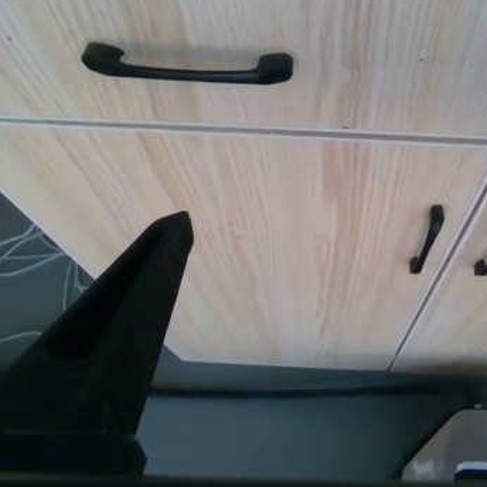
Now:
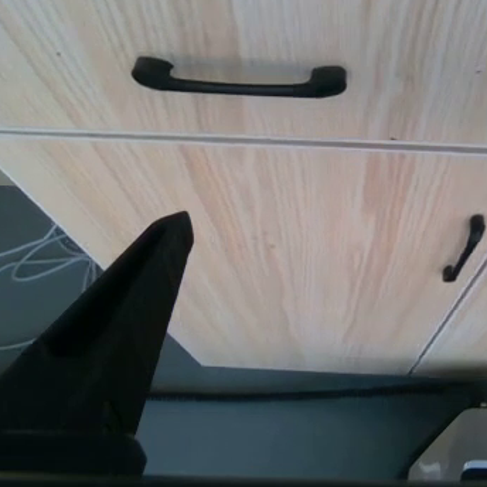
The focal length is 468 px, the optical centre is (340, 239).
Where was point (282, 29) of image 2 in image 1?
[226, 15]
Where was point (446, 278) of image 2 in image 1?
[413, 269]
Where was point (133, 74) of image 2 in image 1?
[83, 59]
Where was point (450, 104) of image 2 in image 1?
[397, 92]
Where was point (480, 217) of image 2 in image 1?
[439, 207]
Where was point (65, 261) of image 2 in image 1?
[47, 256]
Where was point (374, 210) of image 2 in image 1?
[335, 200]
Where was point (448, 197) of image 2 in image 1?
[405, 187]
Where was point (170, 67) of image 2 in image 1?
[120, 53]
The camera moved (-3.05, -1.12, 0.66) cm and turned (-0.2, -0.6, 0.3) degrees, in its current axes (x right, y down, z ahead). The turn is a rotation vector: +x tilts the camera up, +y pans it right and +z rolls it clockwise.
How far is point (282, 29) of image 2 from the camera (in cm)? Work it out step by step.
In image 1: (226, 15)
Lens distortion: small
Corrected for the turn = (226, 15) rotated by (0.2, 0.6, -0.3) degrees = (230, 14)
Disparity in x = 230 - 282 = -52 px
Pixels from centre = 230 - 340 = -110 px
Depth = (focal length * move right - pixels from centre * move ahead) / disparity = (468 * (-3.05) - (-110) * 0.66) / (-52) = (-1427.4 - (-72.6)) / (-52) = -1354.8 / (-52) = 26.1 cm
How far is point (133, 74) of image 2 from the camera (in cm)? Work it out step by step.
In image 1: (83, 59)
Lens distortion: small
Corrected for the turn = (83, 59) rotated by (0.2, 0.6, -0.3) degrees = (88, 59)
Disparity in x = 88 - 133 = -45 px
Pixels from centre = 88 - 340 = -252 px
Depth = (focal length * move right - pixels from centre * move ahead) / disparity = (468 * (-3.05) - (-252) * 0.66) / (-45) = (-1427.4 - (-166.32)) / (-45) = -1261.08 / (-45) = 28.0 cm
